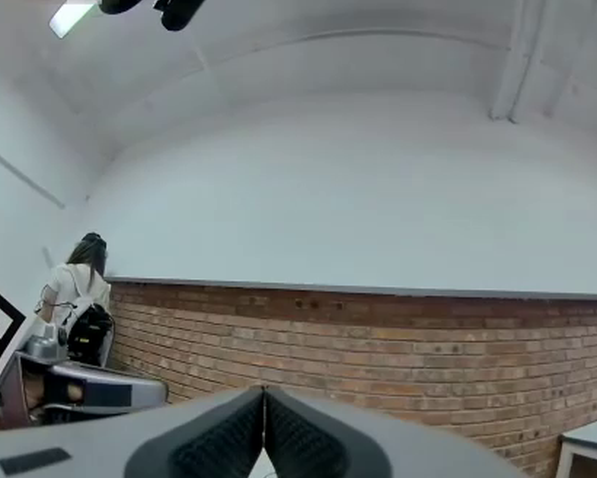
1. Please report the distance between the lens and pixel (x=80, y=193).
182.5 cm
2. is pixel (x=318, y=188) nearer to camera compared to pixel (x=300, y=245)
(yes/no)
no
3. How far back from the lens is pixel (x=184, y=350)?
99.6 cm
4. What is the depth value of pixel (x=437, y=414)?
67.9 cm
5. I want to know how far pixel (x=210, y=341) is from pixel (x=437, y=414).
113.6 cm
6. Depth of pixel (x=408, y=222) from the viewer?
103.8 cm
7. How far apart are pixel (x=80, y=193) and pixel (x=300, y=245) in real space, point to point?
265.7 cm
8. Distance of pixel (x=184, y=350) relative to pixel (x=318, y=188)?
117.0 cm
